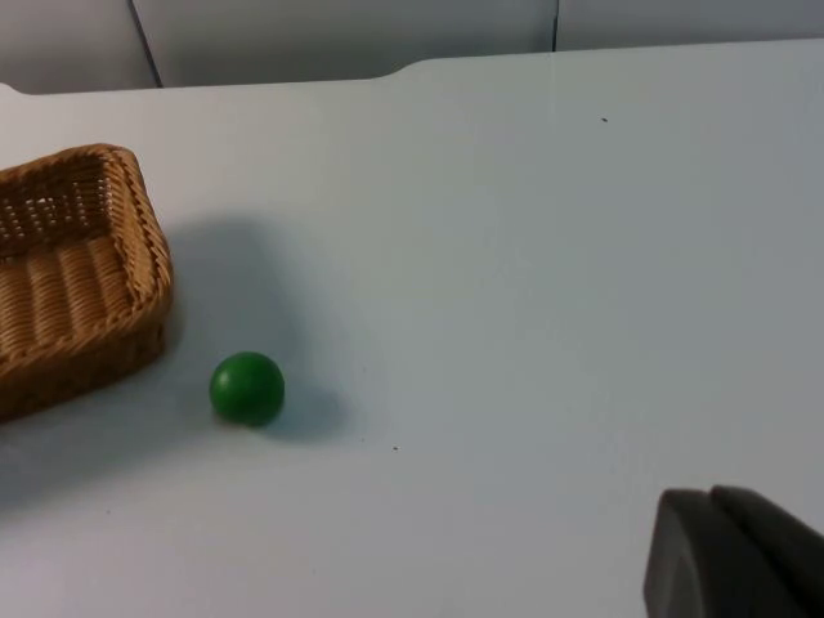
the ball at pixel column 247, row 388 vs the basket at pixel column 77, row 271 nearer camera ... The ball
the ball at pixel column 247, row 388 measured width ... 1.7 inches
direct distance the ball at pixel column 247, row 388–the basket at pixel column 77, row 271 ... 7.9 inches
